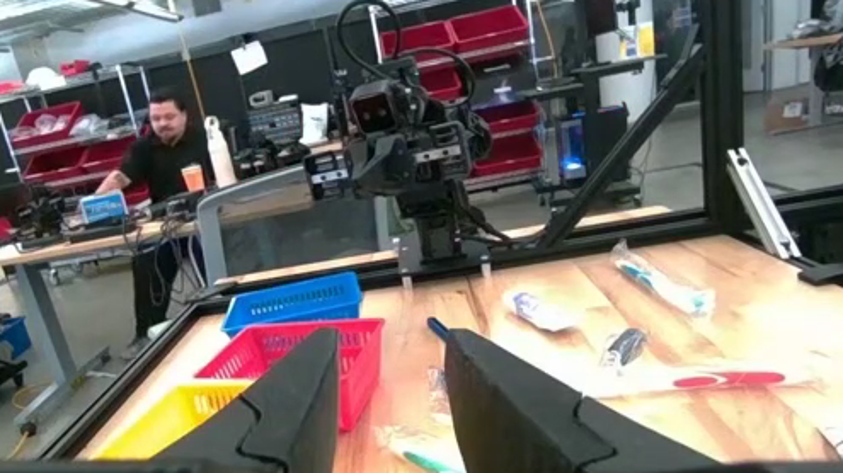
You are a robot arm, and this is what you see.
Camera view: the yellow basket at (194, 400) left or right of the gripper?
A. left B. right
A. left
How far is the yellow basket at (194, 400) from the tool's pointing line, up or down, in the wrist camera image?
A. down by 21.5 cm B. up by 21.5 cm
A. down by 21.5 cm
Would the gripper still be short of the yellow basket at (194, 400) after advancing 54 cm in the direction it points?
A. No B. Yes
A. No
